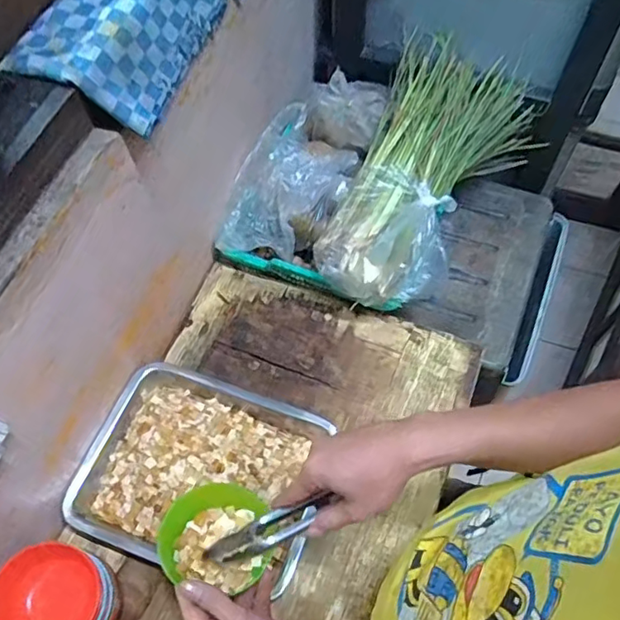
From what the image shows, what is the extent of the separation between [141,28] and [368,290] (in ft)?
1.323

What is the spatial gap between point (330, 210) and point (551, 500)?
0.625 m

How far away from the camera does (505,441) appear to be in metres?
0.449

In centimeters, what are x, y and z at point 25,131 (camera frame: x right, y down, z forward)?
(-26.3, -16.0, 55.1)

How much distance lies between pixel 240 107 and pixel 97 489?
0.570 metres

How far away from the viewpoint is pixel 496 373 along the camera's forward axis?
922 mm

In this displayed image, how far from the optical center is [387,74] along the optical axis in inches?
41.91

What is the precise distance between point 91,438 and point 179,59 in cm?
46.9

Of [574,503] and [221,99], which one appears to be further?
[221,99]

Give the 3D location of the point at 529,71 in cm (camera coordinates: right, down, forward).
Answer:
(43.2, -45.9, 118.9)

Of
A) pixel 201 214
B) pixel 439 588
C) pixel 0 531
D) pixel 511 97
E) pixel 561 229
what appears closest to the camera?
pixel 439 588

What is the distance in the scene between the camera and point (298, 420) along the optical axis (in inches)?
29.91

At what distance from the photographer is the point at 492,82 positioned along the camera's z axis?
98.0 cm

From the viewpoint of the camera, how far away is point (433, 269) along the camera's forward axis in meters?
0.886

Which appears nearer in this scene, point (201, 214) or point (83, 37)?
point (83, 37)

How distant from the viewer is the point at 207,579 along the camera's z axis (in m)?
0.556

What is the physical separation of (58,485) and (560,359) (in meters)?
1.508

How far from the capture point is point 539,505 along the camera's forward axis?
13.51 inches

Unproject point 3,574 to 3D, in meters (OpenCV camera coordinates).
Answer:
(-0.312, 0.270, 0.547)

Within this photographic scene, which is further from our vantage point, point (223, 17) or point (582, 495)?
point (223, 17)

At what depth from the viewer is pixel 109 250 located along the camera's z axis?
649 millimetres

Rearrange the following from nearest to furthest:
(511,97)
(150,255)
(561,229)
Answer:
(150,255) → (511,97) → (561,229)

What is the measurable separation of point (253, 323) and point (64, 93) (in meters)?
0.401
